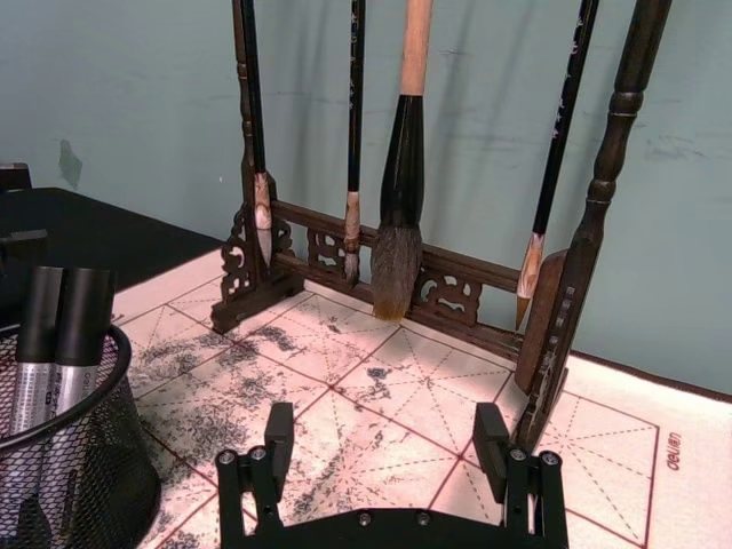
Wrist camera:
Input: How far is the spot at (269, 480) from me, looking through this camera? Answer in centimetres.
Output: 12.7
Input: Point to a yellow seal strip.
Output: can't see any yellow seal strip
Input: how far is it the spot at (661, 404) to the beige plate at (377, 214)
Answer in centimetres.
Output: not in the image
